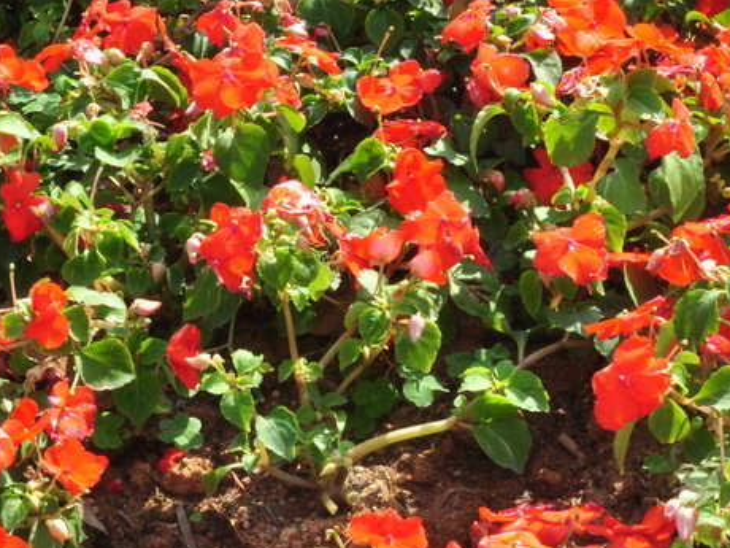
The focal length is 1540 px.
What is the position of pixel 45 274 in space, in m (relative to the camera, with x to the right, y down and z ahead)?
(-0.61, 0.00, 3.03)

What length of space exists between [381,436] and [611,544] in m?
0.50

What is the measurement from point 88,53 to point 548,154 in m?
0.90

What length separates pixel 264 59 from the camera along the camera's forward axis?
286 cm

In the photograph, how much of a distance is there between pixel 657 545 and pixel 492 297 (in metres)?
0.60

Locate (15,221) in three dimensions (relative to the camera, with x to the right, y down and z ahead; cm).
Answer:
(-64, -10, 288)

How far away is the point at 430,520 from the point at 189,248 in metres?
0.65

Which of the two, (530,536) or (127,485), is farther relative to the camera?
(127,485)

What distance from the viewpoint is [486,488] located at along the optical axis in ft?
9.25

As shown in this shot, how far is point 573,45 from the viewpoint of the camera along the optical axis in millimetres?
2904

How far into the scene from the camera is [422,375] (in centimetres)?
280

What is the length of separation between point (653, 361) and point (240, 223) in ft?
2.38

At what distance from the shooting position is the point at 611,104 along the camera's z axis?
2.89 metres

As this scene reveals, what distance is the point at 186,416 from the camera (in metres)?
2.82

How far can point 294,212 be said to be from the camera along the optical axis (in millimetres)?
2638

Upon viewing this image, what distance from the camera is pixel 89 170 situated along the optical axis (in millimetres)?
3075

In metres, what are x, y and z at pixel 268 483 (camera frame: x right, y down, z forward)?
(-0.17, 0.38, 2.83)

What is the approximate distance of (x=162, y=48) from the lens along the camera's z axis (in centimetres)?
332

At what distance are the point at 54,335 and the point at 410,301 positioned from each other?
0.60 meters

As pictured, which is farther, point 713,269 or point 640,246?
point 640,246

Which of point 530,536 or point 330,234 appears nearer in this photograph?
point 530,536
